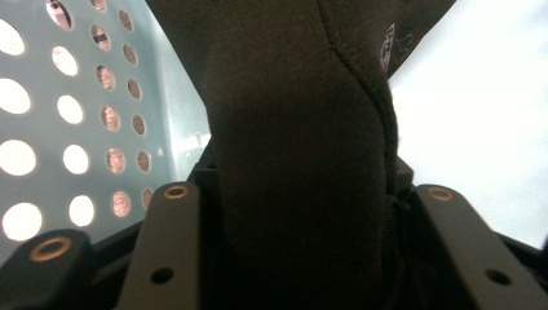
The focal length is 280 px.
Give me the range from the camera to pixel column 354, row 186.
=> approximately 6.3 cm
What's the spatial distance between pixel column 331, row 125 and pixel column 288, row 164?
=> approximately 1.3 cm
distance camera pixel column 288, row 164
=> approximately 6.3 cm
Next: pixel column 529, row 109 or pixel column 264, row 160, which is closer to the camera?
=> pixel column 264, row 160
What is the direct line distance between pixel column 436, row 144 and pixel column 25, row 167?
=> approximately 13.2 cm
